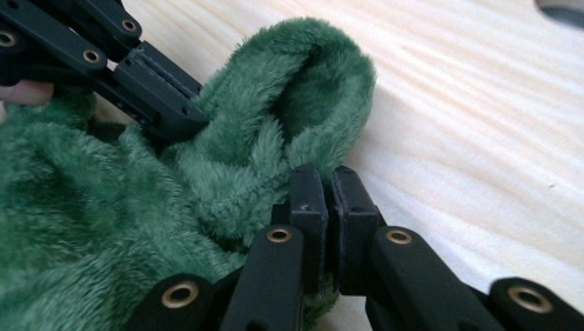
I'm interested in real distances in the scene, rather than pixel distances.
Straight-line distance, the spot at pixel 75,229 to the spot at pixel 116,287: 1in.
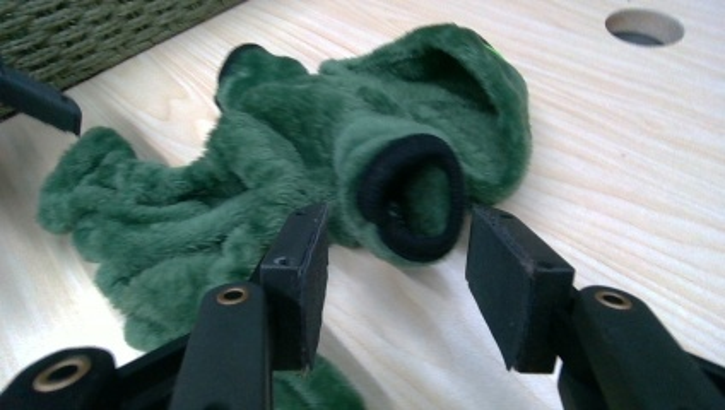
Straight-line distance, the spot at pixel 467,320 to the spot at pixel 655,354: 4in.
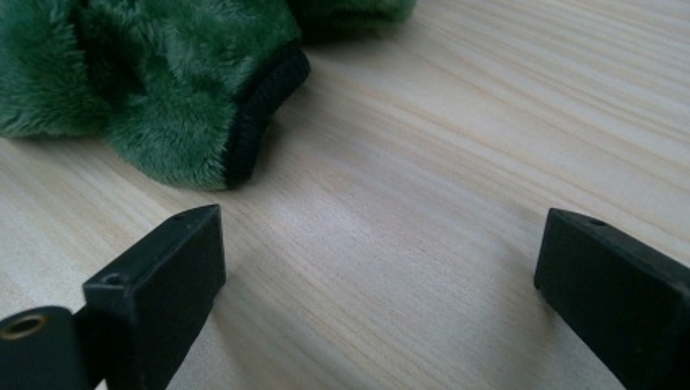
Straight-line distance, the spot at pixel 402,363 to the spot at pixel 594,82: 5in.
